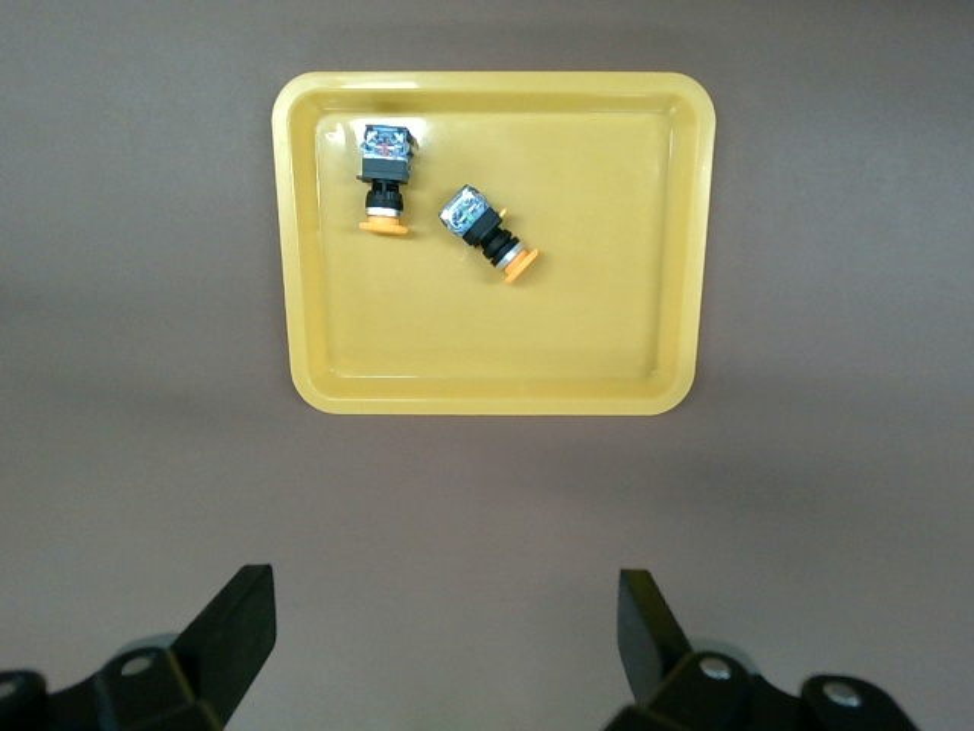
For the yellow tray located at (487, 335), the width is 13.2 in.
The yellow tray located at (487, 335) has a depth from the camera of 20.0 in.
